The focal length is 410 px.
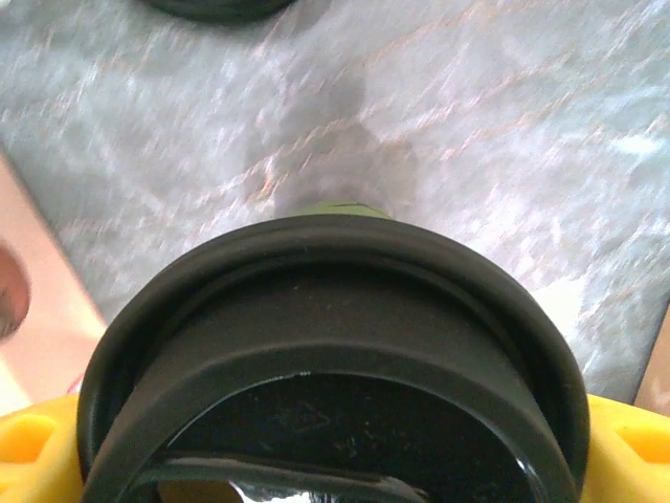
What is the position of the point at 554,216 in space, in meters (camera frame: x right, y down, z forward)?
(0.099, -0.015, 0.186)

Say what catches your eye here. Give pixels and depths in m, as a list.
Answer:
- black lid [335,347]: 0.053 m

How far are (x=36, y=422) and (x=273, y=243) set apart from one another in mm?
53

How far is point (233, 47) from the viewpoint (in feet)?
0.52

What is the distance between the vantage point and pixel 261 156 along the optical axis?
6.84 inches

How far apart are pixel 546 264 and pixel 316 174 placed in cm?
11.8

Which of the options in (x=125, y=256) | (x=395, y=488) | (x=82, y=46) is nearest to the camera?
(x=395, y=488)

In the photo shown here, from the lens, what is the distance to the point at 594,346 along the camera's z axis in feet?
0.70

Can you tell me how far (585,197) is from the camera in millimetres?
184

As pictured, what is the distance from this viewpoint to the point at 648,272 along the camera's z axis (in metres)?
0.20

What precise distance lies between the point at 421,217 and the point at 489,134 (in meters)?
0.04

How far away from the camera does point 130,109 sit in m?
0.17

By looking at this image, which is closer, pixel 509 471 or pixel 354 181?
pixel 509 471

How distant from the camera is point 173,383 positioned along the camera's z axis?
0.179 feet

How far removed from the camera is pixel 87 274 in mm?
192

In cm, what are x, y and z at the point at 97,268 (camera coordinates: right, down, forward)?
(-11.4, 1.0, 19.1)

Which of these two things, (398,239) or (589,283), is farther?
(589,283)

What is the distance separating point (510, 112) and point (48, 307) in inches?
8.34
